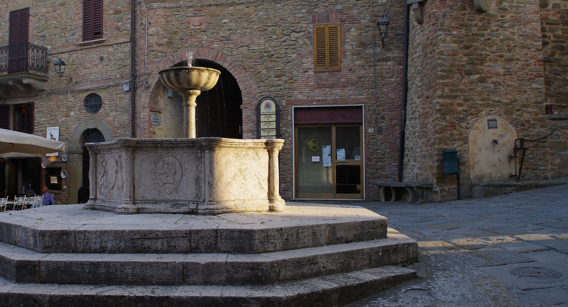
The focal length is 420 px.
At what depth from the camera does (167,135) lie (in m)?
13.9

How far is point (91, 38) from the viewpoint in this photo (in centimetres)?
1372

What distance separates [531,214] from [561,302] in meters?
3.67

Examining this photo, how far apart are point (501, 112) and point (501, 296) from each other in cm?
744

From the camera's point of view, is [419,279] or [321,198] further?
[321,198]

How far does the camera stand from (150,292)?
3.45 meters

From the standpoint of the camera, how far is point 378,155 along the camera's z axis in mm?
11991

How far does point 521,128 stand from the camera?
33.0 ft

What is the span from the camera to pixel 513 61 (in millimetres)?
10081

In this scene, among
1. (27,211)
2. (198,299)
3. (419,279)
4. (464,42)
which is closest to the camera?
(198,299)

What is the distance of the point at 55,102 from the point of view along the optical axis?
47.0 ft

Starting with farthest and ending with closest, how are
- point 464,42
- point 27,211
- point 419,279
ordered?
1. point 464,42
2. point 27,211
3. point 419,279

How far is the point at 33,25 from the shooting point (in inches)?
574

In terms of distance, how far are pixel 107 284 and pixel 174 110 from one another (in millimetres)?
11018

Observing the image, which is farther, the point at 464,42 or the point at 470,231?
the point at 464,42

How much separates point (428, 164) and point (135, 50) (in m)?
9.32

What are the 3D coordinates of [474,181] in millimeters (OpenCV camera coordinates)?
(4342, 642, 9946)

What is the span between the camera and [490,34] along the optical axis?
1010cm

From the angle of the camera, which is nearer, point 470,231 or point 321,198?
point 470,231

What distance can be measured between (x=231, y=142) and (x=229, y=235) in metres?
1.31

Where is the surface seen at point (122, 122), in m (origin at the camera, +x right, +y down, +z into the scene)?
(-5.17, -0.99, 13.31)

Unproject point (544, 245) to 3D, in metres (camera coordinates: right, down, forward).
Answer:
(2.91, 1.02, 4.91)

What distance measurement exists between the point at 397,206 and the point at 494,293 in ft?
21.0
